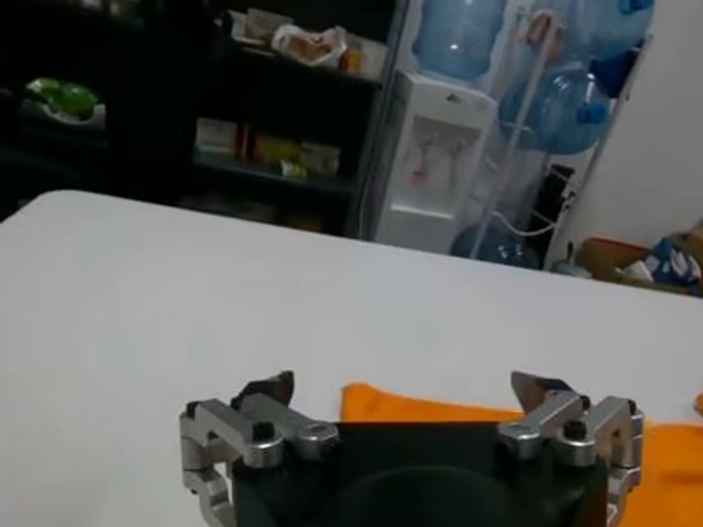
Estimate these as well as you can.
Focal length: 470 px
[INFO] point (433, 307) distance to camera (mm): 454
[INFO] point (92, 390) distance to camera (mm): 287
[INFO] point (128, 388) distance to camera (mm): 294
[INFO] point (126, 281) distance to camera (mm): 388
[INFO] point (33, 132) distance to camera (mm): 1417
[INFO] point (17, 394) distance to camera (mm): 275
